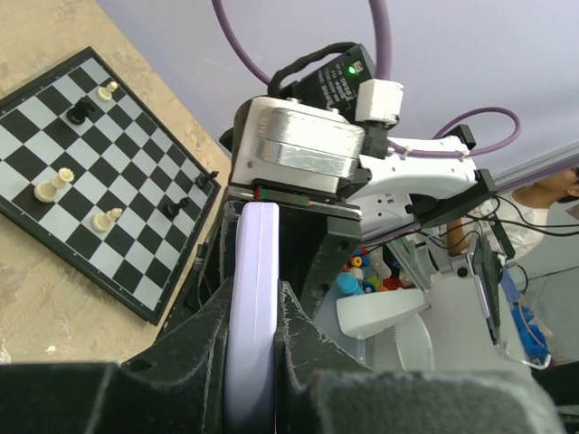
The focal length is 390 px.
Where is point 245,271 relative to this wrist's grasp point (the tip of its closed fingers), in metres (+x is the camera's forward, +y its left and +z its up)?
(-0.044, 0.000, 0.011)

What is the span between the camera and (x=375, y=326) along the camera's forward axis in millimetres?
924

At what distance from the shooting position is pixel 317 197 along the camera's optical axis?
21.8 centimetres

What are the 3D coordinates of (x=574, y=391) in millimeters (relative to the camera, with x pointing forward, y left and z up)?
(2265, -1647, -1009)

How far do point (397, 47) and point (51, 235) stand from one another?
0.614 m

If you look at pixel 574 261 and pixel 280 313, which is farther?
pixel 574 261

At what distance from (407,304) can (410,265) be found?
67.6 cm

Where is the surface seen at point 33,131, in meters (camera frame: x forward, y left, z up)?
(0.467, 0.315, 0.105)

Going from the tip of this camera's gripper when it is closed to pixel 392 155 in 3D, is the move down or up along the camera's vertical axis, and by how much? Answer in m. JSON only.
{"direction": "up", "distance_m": 0.087}

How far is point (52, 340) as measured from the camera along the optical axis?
0.415 metres

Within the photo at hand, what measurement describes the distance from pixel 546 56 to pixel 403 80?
228mm

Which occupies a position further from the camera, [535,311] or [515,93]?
[535,311]

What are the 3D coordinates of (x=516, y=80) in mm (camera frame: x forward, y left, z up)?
(683, -394, 236)

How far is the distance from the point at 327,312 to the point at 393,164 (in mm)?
595

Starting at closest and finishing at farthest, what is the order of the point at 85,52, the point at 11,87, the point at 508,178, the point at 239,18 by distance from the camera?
the point at 11,87 → the point at 85,52 → the point at 239,18 → the point at 508,178

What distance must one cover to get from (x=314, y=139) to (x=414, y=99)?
641mm

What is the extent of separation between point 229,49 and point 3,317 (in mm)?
570

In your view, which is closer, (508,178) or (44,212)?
(44,212)

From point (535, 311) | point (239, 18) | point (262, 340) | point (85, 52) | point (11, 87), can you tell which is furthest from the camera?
point (535, 311)

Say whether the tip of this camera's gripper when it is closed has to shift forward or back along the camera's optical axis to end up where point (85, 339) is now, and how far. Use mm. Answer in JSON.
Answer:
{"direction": "forward", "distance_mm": 296}

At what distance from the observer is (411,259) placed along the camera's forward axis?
1542 mm

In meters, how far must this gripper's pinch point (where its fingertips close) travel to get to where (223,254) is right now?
0.063

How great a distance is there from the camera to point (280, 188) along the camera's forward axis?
212 mm

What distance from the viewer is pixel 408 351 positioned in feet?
4.110

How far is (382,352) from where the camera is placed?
3.537 feet

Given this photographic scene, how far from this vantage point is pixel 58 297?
43.7cm

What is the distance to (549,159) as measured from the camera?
729 millimetres
